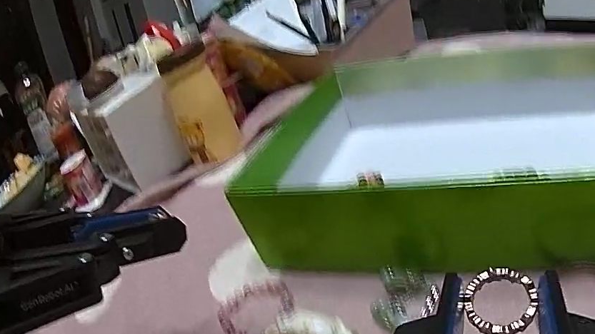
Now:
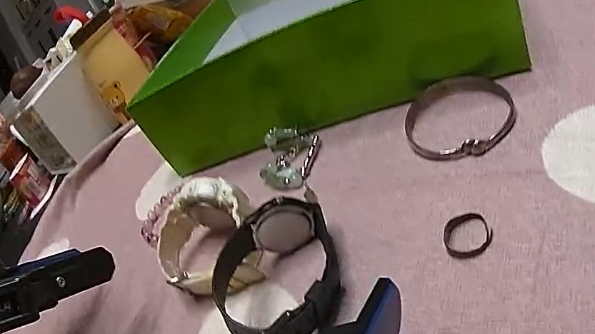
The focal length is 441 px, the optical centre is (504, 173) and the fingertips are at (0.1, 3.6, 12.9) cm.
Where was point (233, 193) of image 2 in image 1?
out of view
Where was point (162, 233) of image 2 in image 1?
out of view
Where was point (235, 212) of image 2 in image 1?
out of view
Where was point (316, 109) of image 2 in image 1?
[434, 249]
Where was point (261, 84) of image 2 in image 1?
[376, 209]
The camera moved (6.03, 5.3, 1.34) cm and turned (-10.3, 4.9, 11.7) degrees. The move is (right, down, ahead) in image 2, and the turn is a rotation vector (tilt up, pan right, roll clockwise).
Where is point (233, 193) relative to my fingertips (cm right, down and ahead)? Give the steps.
In image 1: out of view, so can't triangulate
Depth ≈ 19.4 cm
Right of the camera ≈ -13.8 cm
Down from the camera ≈ 1.0 cm
Offset = (right, down, depth) - fingertips = (-13.8, 1.0, 19.4) - (0.1, 3.6, 12.9) = (-13.9, -2.6, 6.5) cm
Between the fingers? no
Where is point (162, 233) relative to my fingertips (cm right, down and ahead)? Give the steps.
In image 1: out of view, so can't triangulate
Depth ≈ 18.9 cm
Right of the camera ≈ -19.0 cm
Down from the camera ≈ 3.3 cm
Offset = (right, down, depth) - fingertips = (-19.0, 3.3, 18.9) - (0.1, 3.6, 12.9) = (-19.1, -0.3, 6.0) cm
Between the fingers? no
